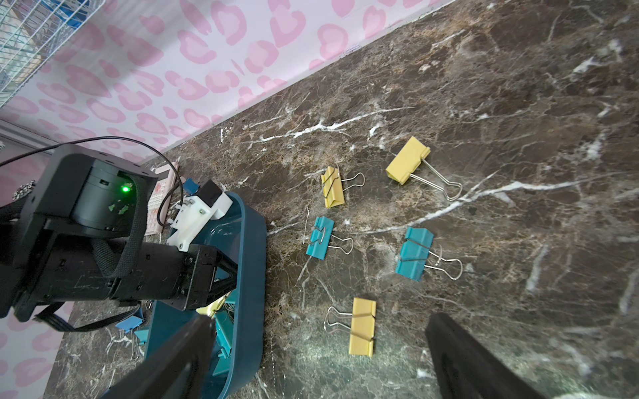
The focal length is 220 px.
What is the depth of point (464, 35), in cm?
30.8
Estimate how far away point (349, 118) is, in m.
0.354
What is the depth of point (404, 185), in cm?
28.0
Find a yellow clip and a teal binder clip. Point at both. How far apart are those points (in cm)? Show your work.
Yellow clip: at (416, 151), depth ≈ 27.2 cm
Teal binder clip: at (416, 248), depth ≈ 23.5 cm
Gap across the image ≈ 10.4 cm
Depth gap = 27.2 - 23.5 = 3.7 cm
Distance = √(gap across the image² + depth gap²) = √(10.4² + 3.7²) = 11.0 cm
